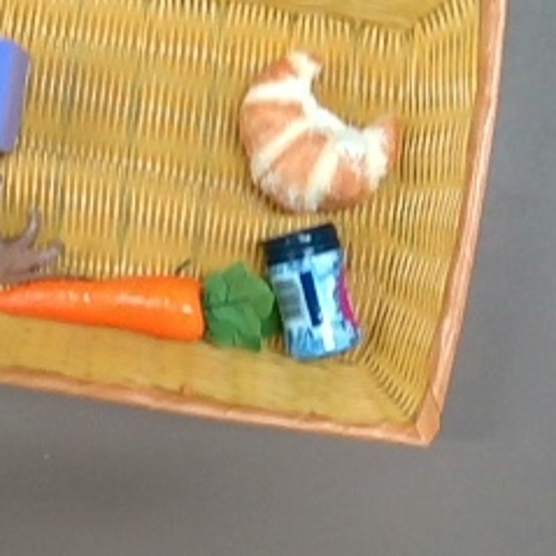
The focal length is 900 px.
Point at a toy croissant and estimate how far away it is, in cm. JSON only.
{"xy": [315, 164], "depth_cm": 53.6}
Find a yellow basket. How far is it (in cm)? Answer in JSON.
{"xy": [145, 1], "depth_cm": 56.5}
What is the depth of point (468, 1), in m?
0.507
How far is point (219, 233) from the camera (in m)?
0.588
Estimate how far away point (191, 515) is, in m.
0.622
